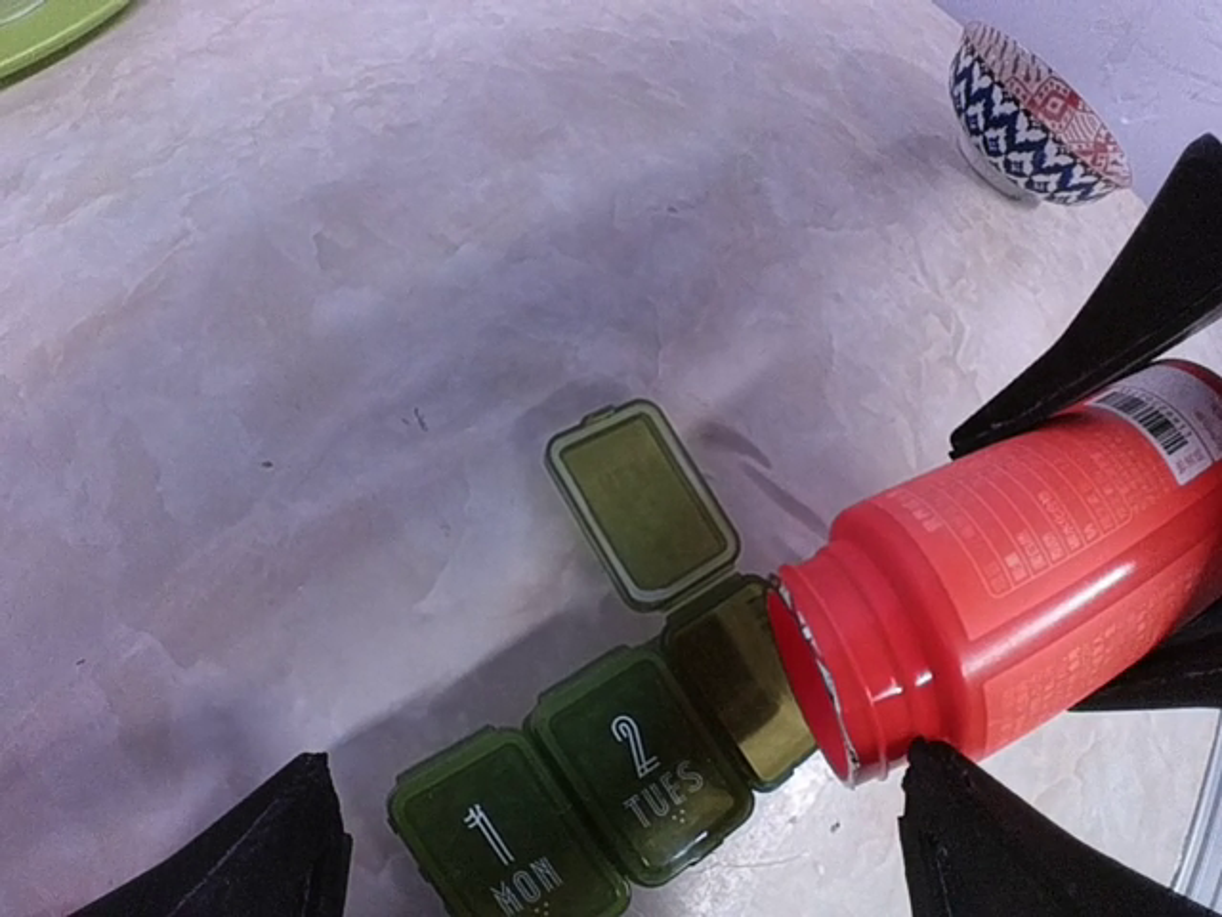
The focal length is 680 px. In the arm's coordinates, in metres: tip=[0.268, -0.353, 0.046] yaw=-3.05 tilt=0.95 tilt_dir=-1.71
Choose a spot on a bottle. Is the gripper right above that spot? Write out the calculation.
Bottle: at (969, 600)
Where the gripper would land: (596, 791)
Offset right in the picture ≈ 0.042 m
Offset up in the picture ≈ 0.022 m
Picture right, in the arm's axes = (cos(yaw), sin(yaw)) = (cos(-3.05), sin(-3.05)) = (-0.996, -0.091)
Picture up, in the arm's axes = (-sin(yaw), cos(yaw)) = (0.091, -0.996)
Move = offset right × picture right + offset up × picture up = 0.042 × (-0.996, -0.091) + 0.022 × (0.091, -0.996) = (-0.040, -0.026) m
Goal = tip + move = (0.268, -0.353) + (-0.040, -0.026) = (0.228, -0.379) m
Distance to move = √((-0.040)² + (-0.026)²) = 0.048 m
Lined up (within 0.02 m)? 0.048 ≥ 0.02, so no
